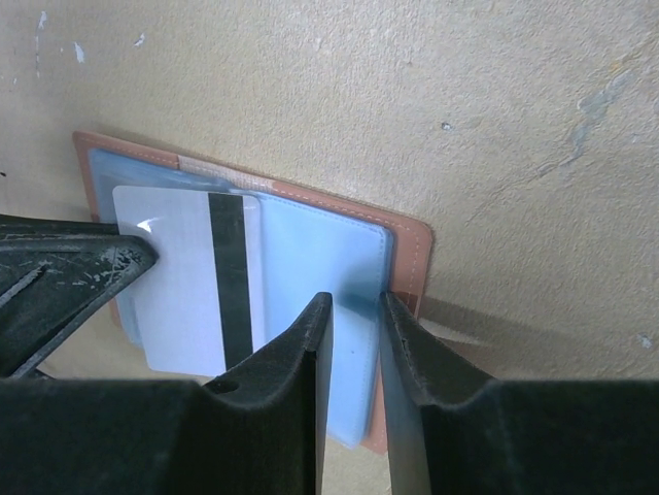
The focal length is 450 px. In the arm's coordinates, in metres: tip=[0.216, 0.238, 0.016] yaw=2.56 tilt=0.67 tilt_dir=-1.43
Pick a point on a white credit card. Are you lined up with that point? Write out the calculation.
White credit card: at (198, 293)
Where the gripper would land if it went straight down: (361, 294)
Error right in the image ≈ -0.069 m
Error up in the image ≈ -0.012 m
Image right, in the arm's axes = (cos(yaw), sin(yaw)) = (cos(2.56), sin(2.56)) = (-0.836, 0.549)
Image up, in the arm's axes = (-sin(yaw), cos(yaw)) = (-0.549, -0.836)
Move = error right · image right + error up · image up = -0.069 · (-0.836, 0.549) + (-0.012) · (-0.549, -0.836) = (0.064, -0.028) m
Goal = tip + move = (0.216, 0.238) + (0.064, -0.028) = (0.280, 0.210) m
Length of the move = √(0.064² + (-0.028)²) = 0.070 m
Lined up (within 0.02 m)? 0.070 ≥ 0.02, so no
